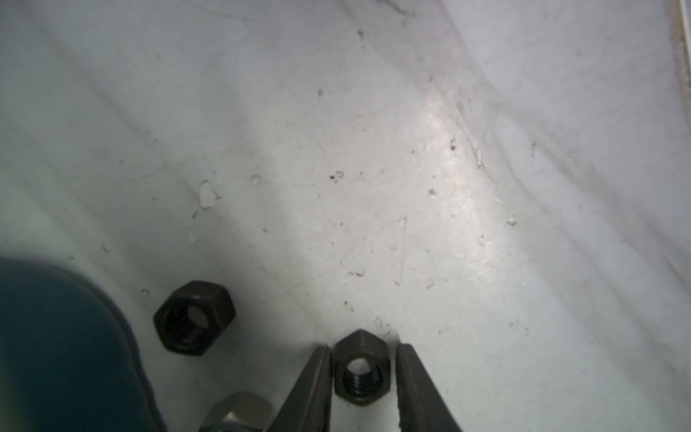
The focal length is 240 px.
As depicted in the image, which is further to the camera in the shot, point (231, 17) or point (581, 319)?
point (581, 319)

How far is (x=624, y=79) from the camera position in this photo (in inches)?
3.48

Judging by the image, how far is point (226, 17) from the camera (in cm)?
7.7

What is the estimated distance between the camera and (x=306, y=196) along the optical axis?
8.6 cm

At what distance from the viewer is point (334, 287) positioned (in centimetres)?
9.1

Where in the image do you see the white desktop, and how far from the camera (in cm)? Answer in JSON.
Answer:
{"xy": [411, 187], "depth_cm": 8.8}

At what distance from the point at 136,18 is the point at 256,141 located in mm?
49

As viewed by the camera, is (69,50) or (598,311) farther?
(598,311)

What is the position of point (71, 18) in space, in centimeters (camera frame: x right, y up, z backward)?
(-8.7, 5.7, -7.5)

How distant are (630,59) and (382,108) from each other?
92mm

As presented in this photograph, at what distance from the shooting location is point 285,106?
0.082 m

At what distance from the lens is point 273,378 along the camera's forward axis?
3.68 inches

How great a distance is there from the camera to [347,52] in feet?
0.266

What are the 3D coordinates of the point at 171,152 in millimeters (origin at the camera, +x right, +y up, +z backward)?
(-61, 20, -81)

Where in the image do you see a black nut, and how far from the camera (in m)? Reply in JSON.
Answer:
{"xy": [360, 368], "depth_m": 0.095}

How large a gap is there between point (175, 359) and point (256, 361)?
0.030 meters

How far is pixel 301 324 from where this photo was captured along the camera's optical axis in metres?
0.092

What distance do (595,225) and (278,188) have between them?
122 millimetres
